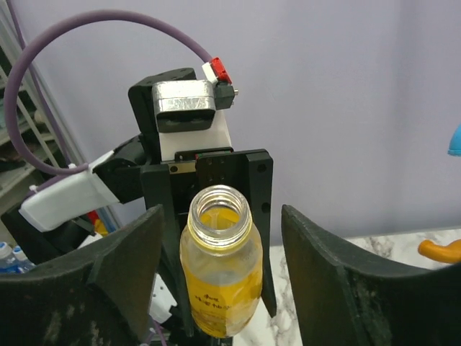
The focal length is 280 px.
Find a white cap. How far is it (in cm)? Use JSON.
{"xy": [5, 249], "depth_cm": 66.0}
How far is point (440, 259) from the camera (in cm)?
31.5
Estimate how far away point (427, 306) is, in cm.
4.0
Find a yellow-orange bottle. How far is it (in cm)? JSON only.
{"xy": [221, 248], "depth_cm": 12.9}
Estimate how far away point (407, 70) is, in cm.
54.7
